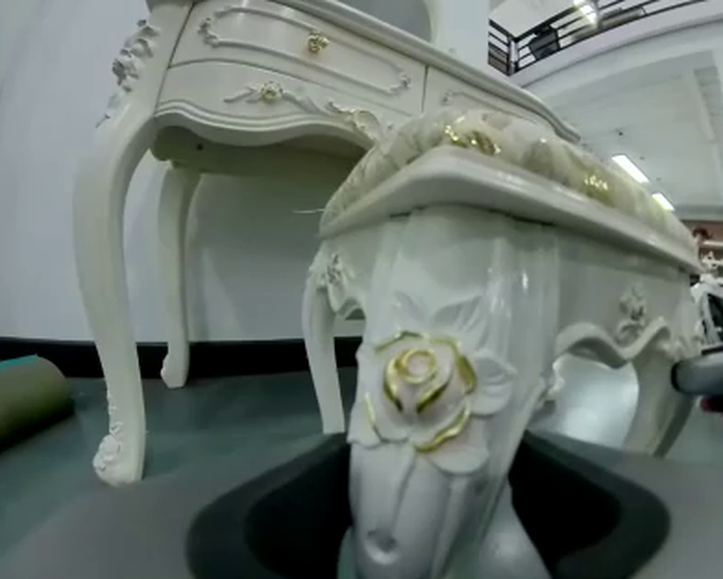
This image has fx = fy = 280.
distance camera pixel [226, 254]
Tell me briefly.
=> About 2.4 feet from the camera.
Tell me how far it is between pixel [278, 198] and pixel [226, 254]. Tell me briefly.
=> 0.6 feet or so.
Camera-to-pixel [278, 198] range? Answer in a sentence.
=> Pixel [278, 198] sits about 2.4 feet away.
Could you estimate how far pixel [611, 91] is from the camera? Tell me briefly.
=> Estimated at 5.8 feet.
